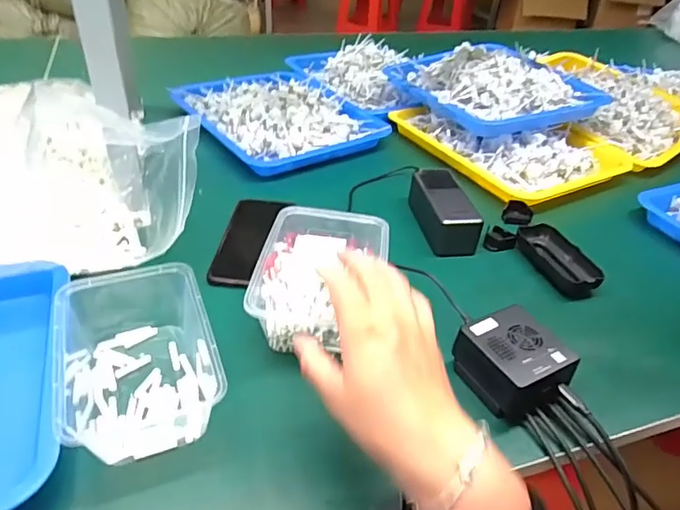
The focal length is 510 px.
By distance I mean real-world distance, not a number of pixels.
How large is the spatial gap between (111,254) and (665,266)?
64.8 cm

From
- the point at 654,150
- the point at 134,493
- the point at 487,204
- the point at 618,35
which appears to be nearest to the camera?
the point at 134,493

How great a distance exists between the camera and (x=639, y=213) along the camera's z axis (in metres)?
0.688

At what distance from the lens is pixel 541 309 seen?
56.9 cm

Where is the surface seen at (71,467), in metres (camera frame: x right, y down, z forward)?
(-0.194, 0.153, 0.364)

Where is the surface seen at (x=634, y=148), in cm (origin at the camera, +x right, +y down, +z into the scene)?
(49.5, -18.0, 84.9)

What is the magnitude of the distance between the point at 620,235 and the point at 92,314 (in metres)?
0.628

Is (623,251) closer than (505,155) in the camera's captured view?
Yes

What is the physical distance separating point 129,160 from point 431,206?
354 millimetres

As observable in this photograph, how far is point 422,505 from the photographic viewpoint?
0.278 meters

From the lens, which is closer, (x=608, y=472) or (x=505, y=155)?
(x=608, y=472)

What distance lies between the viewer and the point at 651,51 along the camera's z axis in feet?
4.817

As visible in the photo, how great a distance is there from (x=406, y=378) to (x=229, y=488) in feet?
0.564

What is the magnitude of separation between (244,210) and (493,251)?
313 mm

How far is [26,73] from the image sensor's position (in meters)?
1.120

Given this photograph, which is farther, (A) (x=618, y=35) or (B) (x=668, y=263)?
(A) (x=618, y=35)

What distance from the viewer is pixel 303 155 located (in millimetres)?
737

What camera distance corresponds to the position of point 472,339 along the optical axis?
434mm

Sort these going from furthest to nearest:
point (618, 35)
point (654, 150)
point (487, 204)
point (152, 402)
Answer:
point (618, 35) → point (654, 150) → point (487, 204) → point (152, 402)

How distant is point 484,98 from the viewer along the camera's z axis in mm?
793

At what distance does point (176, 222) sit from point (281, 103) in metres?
0.348

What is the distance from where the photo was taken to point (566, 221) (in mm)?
668

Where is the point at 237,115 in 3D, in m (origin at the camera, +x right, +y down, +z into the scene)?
(-0.159, -0.216, 0.783)
